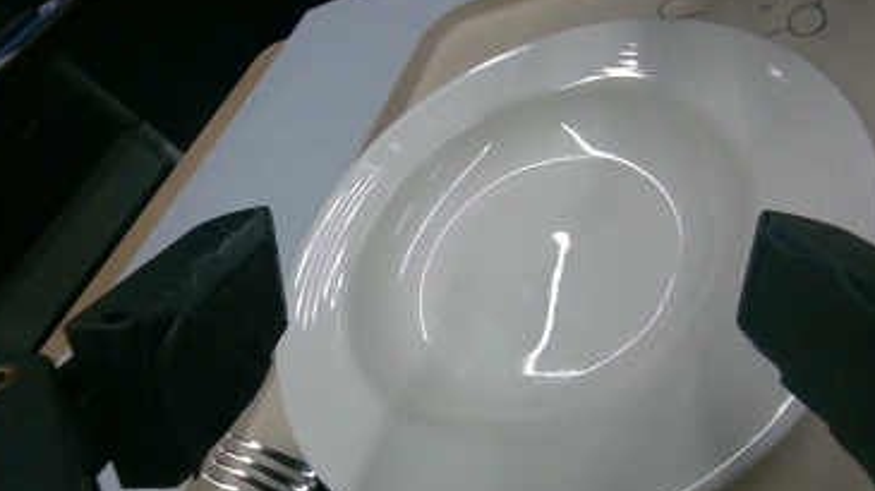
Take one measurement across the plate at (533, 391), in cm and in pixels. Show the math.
Actual size ≈ 19.3 cm
Edges: (308, 455), (857, 117)
Size in the image = √((857 - 308)² + (455 - 117)²) = 645 px
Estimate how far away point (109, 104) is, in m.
1.584
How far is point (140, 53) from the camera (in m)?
1.647
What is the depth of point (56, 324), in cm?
148.5
